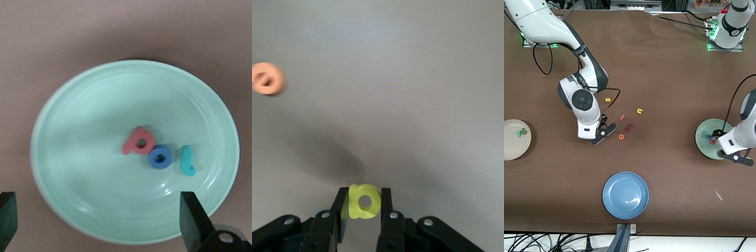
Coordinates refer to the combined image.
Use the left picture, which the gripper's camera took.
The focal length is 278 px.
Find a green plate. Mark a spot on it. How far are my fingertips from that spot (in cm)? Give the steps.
Where the fingertips would meet: pixel (99, 198), depth ~ 16.4 cm
Green plate: pixel (87, 148), depth ~ 28.5 cm
Forward = object depth - fingertip depth = 28.5 - 16.4 = 12.1 cm
Right of the fingertips ~ -2.0 cm
Down from the fingertips ~ -0.6 cm
Straight-line distance = sqrt(forward**2 + right**2 + down**2) = sqrt(12.1**2 + (-2.0)**2 + (-0.6)**2) = 12.3 cm
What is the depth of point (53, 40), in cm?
26.2
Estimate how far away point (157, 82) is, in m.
0.26
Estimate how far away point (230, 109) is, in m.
0.28
